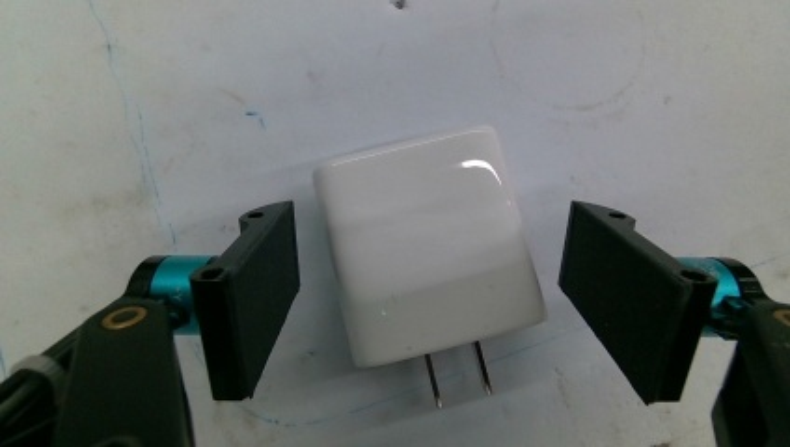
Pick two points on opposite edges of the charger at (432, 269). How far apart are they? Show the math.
True size ≈ 5.2 cm
Endpoints: (400, 141), (452, 347)
Apparent size = √((452 − 400)² + (347 − 141)²) = 212 px
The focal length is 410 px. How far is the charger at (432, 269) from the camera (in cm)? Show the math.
Depth = focal length × true size / apparent size = 410 × 5.2 / 212 = 10.1 cm
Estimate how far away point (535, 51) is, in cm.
12.7
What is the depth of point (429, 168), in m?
0.100
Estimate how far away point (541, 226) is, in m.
0.120
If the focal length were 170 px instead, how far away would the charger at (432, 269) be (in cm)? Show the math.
Depth = focal length × true size / apparent size = 170 × 5.2 / 212 = 4.2 cm
